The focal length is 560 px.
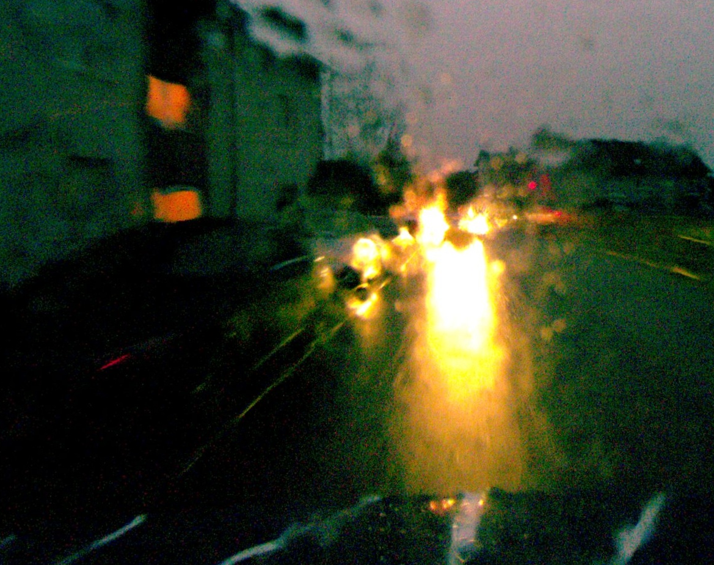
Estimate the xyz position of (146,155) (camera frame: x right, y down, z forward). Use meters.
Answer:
(-3.81, -2.44, 11.42)

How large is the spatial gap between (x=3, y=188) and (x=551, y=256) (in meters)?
14.6

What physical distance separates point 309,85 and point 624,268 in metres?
13.3

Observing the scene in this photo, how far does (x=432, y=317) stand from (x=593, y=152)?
69789 millimetres

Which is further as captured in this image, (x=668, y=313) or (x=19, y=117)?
(x=19, y=117)

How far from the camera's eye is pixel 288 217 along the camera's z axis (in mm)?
20181

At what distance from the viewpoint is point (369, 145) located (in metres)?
16.7

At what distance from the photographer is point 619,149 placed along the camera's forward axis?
2757 inches

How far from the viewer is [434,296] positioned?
11027 mm

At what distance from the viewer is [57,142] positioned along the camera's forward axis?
31.9ft

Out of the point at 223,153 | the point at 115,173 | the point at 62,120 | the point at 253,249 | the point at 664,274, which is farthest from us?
the point at 223,153

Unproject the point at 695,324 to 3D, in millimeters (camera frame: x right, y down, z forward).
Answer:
(4782, 650, 7142)

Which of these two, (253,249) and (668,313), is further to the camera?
(668,313)

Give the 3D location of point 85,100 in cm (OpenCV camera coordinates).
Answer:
(-432, -305, 1007)

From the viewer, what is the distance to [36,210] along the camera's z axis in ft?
31.2

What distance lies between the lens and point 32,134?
9326 mm

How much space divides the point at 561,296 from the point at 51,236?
340 inches

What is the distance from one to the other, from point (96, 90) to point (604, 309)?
9.30 meters

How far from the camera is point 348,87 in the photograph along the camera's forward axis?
16618 mm

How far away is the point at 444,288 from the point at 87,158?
6940 mm

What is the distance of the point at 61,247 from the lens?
9946mm

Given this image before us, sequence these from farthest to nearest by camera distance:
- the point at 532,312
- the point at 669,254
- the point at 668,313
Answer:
the point at 669,254
the point at 532,312
the point at 668,313

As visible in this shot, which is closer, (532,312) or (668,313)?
(668,313)
